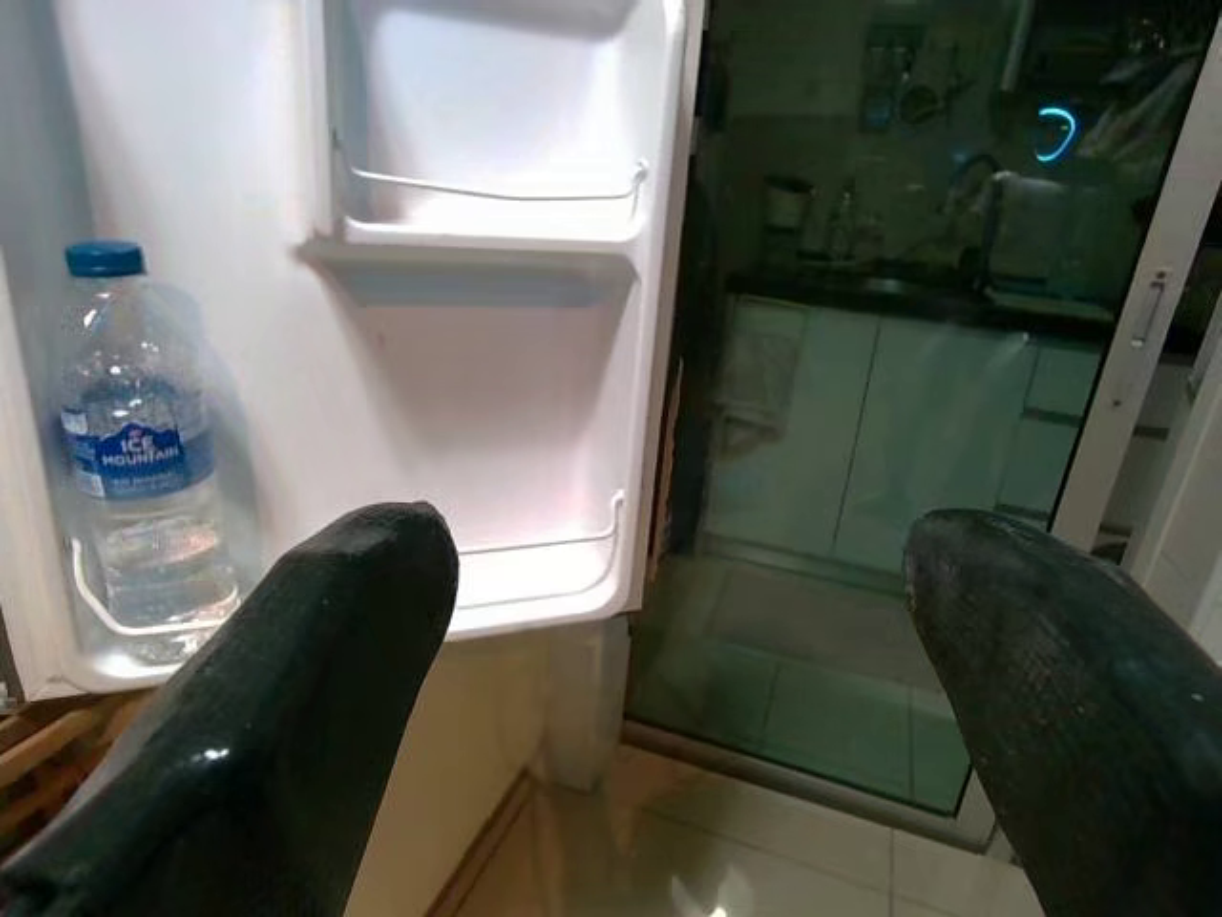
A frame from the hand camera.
Suppose you stand behind the camera facing the same way. Which shoulder, left or right, is the bottle located at (x=134, y=400) farther from?

Right

If the image were flipped top to bottom before planning, on which side, right or left, would the blue cap located at (x=100, y=256) appear?

Left

